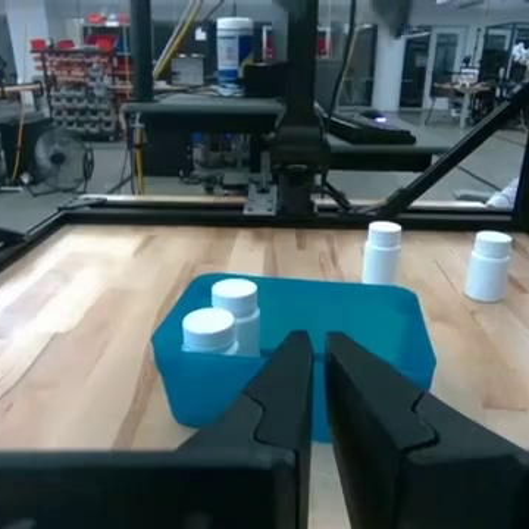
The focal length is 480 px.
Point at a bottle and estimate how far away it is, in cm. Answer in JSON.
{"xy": [384, 240], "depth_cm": 53.4}
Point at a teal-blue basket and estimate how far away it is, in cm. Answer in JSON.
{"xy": [365, 310], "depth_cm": 41.6}
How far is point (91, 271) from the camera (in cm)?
61.7
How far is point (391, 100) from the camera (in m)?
3.658
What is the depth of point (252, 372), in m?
0.318
